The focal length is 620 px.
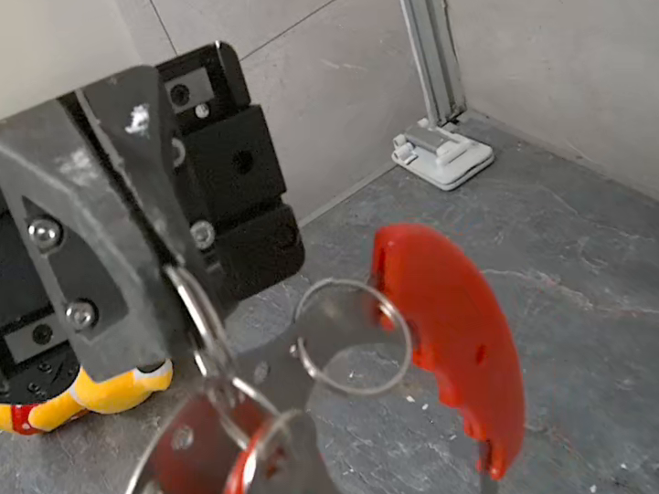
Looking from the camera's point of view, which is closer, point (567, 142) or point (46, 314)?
point (46, 314)

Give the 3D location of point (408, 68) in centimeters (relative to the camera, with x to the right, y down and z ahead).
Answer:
(9.0, -20.9, 80.3)

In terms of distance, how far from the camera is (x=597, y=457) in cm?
44.1

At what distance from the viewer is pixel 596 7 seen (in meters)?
0.568

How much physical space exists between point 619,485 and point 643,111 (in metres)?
0.306

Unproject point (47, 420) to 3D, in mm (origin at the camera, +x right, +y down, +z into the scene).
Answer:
(-287, 165, 580)

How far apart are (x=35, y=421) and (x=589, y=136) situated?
2.007ft

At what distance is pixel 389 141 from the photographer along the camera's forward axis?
0.837m

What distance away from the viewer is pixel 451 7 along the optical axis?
74.4cm

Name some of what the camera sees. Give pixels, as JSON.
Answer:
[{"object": "curved red strip", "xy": [454, 345]}]

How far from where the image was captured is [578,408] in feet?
1.544

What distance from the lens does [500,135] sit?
72.9cm

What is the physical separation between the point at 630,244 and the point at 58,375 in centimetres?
50.7

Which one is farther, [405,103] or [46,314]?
[405,103]

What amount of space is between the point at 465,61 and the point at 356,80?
5.11 inches

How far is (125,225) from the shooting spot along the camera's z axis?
0.328 ft

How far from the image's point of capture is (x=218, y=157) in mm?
175

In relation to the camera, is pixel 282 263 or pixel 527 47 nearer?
pixel 282 263
